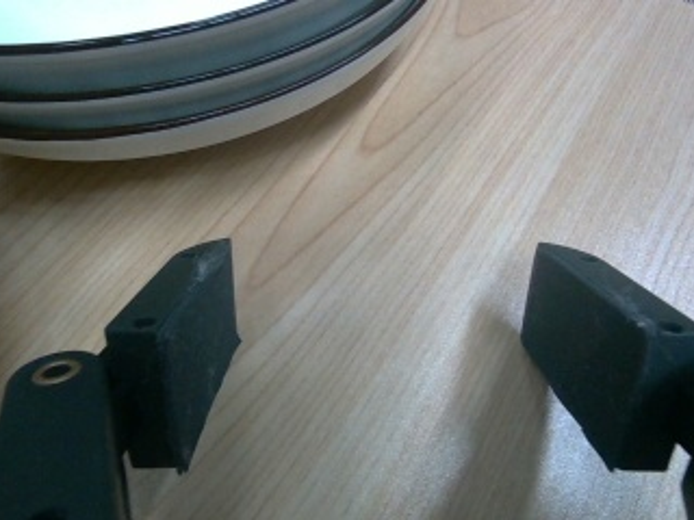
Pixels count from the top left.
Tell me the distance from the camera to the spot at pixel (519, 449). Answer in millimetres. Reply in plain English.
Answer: The spot at pixel (519, 449) appears at a camera distance of 95 mm.
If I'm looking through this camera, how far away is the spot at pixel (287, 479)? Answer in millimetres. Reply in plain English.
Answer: From the lens, the spot at pixel (287, 479) is about 90 mm away.
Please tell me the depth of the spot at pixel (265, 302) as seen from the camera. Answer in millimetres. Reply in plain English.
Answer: Along the camera's viewing axis, the spot at pixel (265, 302) is 108 mm out.
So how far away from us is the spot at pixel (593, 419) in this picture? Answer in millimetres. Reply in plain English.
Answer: Looking through the camera, the spot at pixel (593, 419) is about 76 mm away.
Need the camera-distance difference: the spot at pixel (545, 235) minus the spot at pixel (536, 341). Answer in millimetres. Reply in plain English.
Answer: The additional distance from the camera to the spot at pixel (545, 235), beyond the spot at pixel (536, 341), is 22 mm.
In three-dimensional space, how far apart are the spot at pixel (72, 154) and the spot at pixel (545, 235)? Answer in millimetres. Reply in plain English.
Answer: A string stretched from the spot at pixel (72, 154) to the spot at pixel (545, 235) would measure 111 mm.
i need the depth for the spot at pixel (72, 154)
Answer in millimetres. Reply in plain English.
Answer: The camera depth at the spot at pixel (72, 154) is 98 mm.
